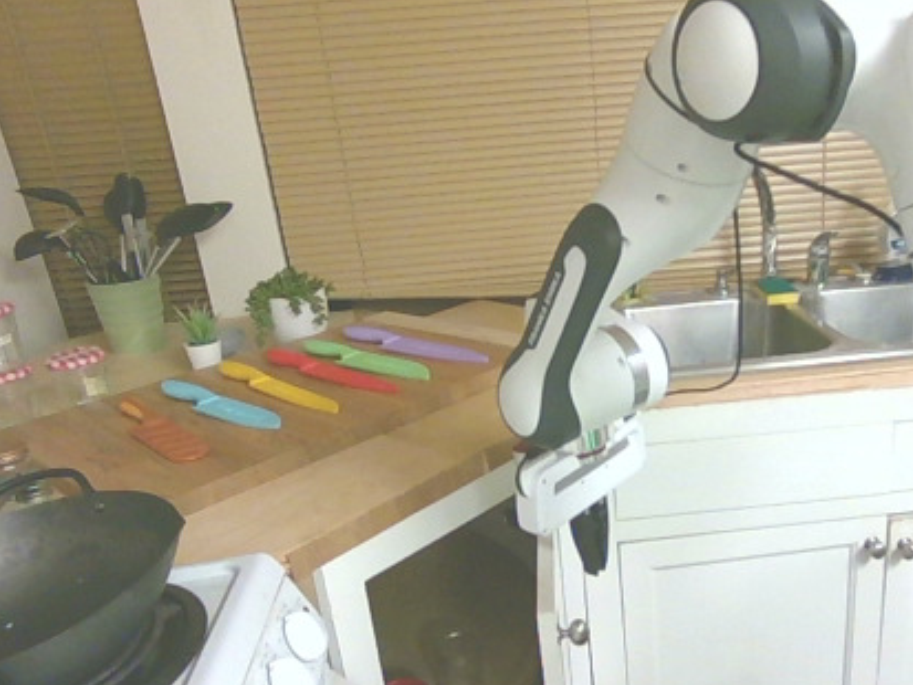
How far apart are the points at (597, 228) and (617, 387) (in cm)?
18.4
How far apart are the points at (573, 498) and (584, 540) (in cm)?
7.3
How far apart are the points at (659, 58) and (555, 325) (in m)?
0.236
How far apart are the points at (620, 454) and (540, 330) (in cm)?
29.6
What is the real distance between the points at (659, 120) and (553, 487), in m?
0.436
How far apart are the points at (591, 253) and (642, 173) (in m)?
0.076
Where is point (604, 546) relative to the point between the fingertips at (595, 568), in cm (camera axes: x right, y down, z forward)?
1.0, -2.9, -1.1
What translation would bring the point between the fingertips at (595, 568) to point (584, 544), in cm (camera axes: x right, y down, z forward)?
-1.4, -3.4, -2.7
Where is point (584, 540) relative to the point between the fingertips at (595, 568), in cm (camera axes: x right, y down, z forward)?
-1.4, -4.0, -3.2
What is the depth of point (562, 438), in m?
0.825
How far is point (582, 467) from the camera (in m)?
0.997
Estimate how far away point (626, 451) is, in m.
1.052
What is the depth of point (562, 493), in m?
0.973
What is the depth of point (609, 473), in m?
1.031
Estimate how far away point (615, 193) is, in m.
0.716
